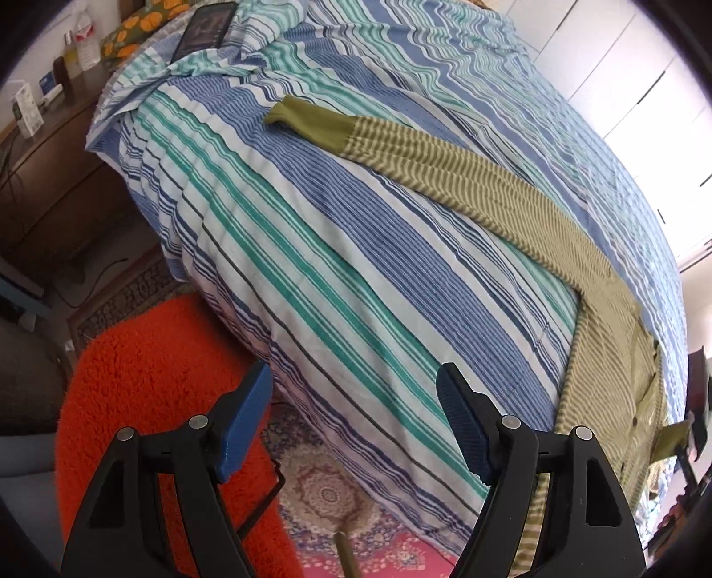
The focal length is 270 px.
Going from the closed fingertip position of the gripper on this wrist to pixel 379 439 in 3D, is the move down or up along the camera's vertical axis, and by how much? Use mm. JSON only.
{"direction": "down", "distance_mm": 57}

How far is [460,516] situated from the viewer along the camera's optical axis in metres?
0.146

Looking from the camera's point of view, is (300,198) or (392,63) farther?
(392,63)

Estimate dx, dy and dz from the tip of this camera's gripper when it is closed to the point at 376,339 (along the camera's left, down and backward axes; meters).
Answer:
(-0.015, -0.007, -0.036)

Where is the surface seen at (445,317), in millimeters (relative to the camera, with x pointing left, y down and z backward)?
(-64, 16, -182)

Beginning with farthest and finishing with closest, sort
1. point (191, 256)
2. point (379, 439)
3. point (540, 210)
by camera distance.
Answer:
point (540, 210) → point (191, 256) → point (379, 439)

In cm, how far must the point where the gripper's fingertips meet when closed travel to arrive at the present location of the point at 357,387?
3.5

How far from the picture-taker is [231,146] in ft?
0.659

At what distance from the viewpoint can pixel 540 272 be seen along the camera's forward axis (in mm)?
243

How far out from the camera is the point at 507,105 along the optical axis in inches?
16.53

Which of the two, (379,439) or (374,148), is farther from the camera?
(374,148)

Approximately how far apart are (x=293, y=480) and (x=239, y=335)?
1.614ft

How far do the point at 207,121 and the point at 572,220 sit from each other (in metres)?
0.522

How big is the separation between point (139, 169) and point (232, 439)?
13.35 inches

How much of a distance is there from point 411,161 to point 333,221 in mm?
114

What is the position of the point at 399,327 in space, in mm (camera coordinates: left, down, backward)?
(-30, 22, -175)

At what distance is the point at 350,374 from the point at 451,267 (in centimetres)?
11.3

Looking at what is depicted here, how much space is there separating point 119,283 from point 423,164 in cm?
77.1

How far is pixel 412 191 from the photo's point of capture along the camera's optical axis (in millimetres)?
232

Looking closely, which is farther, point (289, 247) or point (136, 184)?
point (136, 184)

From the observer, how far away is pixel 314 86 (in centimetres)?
27.9

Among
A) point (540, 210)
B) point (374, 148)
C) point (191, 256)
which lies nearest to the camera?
point (191, 256)

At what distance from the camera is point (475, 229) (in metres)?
0.231

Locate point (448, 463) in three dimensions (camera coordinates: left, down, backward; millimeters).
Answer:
(-65, 115, -152)

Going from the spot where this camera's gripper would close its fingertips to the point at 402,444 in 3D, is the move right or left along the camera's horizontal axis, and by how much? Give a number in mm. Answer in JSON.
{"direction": "right", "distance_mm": 32}

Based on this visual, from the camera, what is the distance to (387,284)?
184 mm

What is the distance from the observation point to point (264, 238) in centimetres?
18.0
